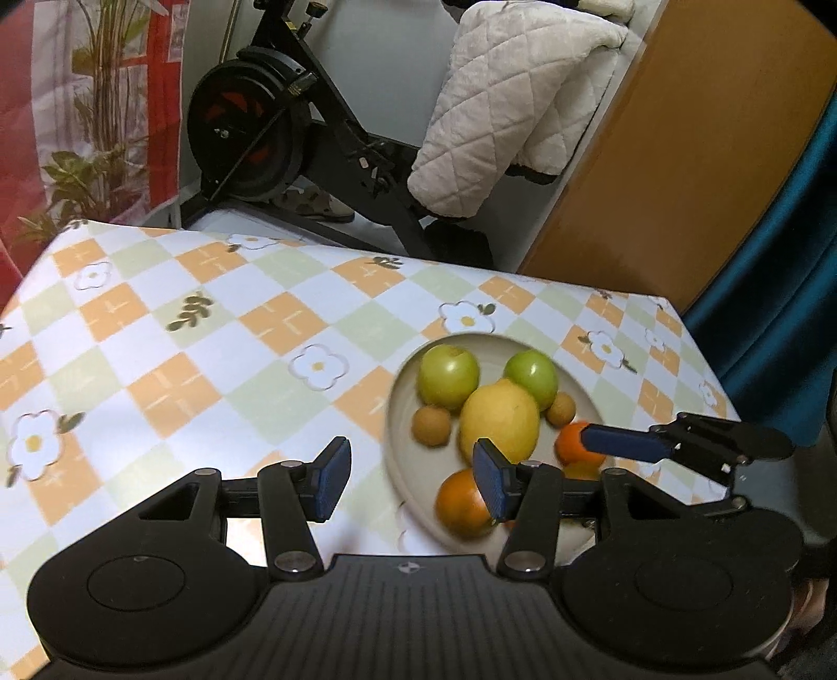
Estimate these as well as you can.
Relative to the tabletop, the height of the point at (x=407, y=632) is 0.19m.
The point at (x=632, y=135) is 0.21m above the tabletop.
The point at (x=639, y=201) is 0.12m above the tabletop.
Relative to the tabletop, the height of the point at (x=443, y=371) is 0.04m.
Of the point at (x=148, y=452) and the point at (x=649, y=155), the point at (x=649, y=155) is higher.
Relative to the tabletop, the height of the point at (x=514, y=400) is 0.06m.
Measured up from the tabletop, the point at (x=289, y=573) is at 0.18m.
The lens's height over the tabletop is 0.24m.
